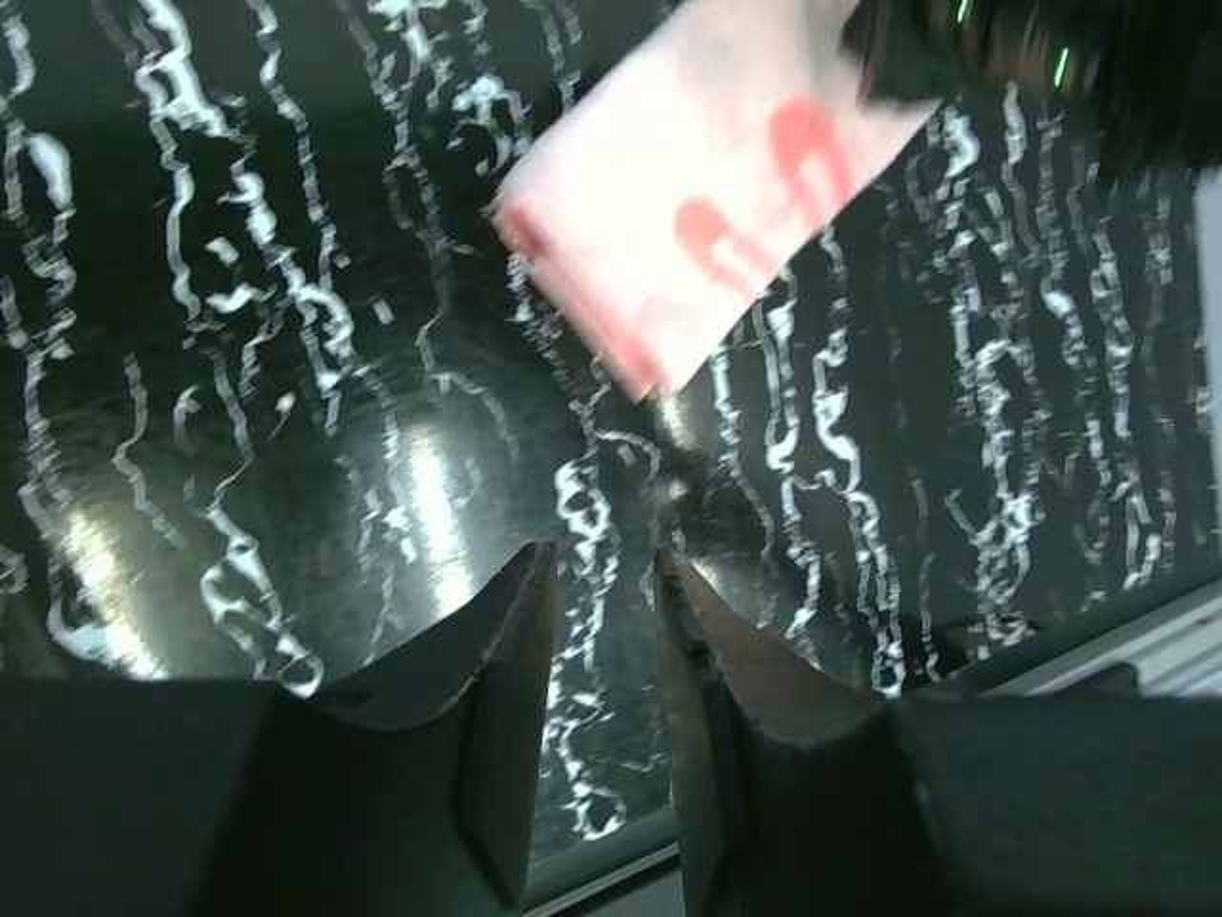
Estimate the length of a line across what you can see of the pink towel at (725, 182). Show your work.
Real span ≈ 12.6 cm
Edge pixels: (614, 70), (795, 252)
Span in the image = sqrt((795 - 614)^2 + (252 - 70)^2) = 257 px
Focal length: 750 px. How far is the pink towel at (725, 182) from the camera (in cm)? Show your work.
Distance = focal length * real span / span in the image = 750 * 12.6 / 257 = 36.8 cm
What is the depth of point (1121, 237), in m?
0.56
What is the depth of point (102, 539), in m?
0.30
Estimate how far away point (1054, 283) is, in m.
0.53
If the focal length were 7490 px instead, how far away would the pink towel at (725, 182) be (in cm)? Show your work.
Distance = focal length * real span / span in the image = 7490 * 12.6 / 257 = 367.2 cm
